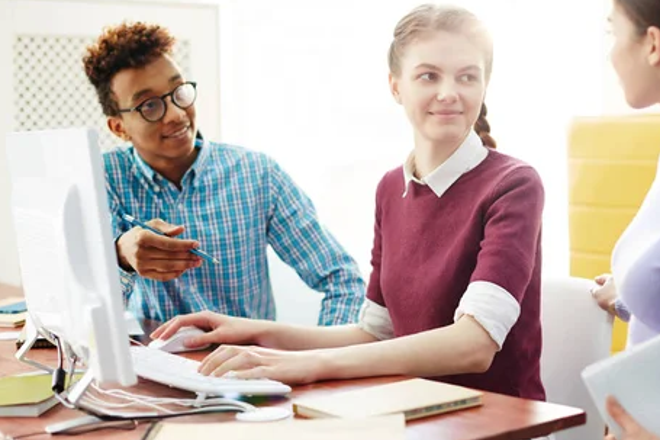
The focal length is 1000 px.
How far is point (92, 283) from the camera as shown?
1.32 metres

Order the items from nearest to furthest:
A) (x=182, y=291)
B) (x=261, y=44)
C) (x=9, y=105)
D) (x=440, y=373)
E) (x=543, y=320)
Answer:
(x=440, y=373)
(x=543, y=320)
(x=182, y=291)
(x=9, y=105)
(x=261, y=44)

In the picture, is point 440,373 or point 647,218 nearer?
point 647,218

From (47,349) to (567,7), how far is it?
82.0 inches

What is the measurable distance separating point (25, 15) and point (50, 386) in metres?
1.83

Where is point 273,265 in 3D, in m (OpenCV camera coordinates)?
(-0.17, 0.14, 3.06)

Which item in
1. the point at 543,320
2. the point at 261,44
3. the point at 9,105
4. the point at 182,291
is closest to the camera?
the point at 543,320

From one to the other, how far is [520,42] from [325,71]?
2.84 ft

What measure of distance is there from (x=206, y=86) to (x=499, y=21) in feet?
3.62

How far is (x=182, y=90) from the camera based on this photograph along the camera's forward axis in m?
2.49

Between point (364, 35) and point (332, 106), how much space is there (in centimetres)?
33

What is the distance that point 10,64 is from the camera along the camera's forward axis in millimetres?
3130

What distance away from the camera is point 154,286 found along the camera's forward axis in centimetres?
247

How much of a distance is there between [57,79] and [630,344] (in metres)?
2.30

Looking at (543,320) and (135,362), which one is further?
(543,320)

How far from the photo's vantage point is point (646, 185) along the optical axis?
2.45 metres

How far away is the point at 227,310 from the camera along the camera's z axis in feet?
8.36

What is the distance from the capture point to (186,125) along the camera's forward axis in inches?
99.2

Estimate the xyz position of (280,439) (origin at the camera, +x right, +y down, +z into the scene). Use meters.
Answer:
(-0.06, 0.27, 1.23)

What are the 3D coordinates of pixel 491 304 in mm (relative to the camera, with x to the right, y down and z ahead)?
(268, 140, 1656)

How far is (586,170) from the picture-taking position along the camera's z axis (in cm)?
260

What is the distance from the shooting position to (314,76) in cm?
408

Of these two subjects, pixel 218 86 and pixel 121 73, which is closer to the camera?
pixel 121 73
